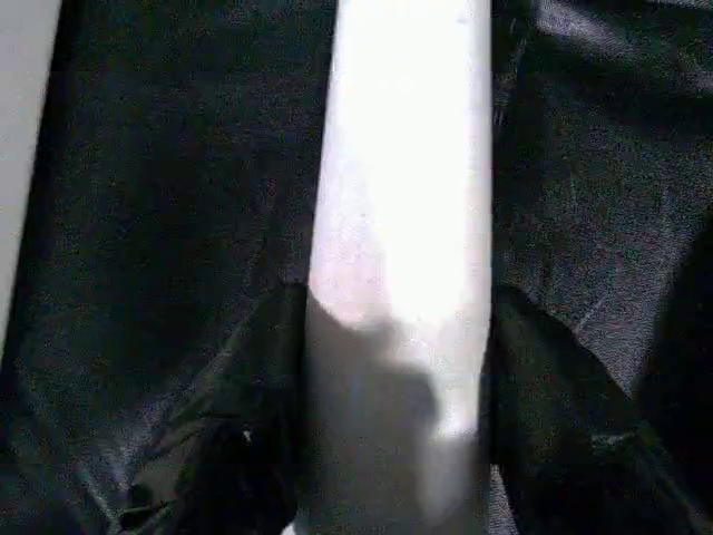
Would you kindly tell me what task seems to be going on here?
A gripper seems to be positioned around a long white object, though the exact task isn't clear.
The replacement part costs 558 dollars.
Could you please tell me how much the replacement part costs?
558 dollars
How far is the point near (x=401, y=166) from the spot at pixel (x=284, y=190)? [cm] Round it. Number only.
7
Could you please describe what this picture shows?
A bright white strip runs down the middle between dark, slightly shiny, wrinkled surfaces, with a shadow across its lower part and dark gripper-like shapes on either side.
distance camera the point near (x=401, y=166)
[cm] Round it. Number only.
9
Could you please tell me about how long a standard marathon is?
A standard marathon is about 42.2 kilometres long.
